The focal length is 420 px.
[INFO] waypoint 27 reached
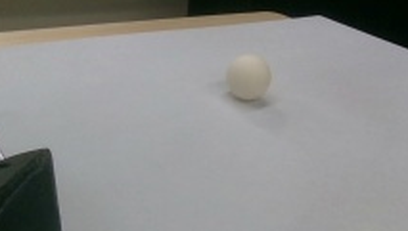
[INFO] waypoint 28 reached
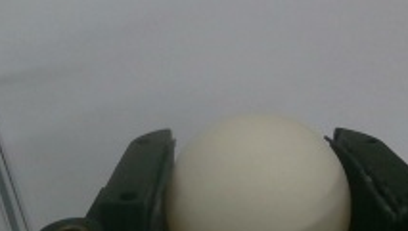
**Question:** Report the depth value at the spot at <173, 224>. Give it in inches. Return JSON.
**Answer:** {"estimate_in": 3.4}

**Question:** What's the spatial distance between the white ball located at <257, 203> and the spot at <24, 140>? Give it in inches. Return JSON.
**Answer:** {"estimate_in": 6.0}

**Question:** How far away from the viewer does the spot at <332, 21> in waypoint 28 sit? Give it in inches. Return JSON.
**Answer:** {"estimate_in": 10.8}

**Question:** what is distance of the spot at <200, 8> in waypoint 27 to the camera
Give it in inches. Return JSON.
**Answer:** {"estimate_in": 60.9}

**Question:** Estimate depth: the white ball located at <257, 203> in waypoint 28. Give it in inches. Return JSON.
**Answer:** {"estimate_in": 2.6}

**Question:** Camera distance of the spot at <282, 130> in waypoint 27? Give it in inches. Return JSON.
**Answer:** {"estimate_in": 13.1}

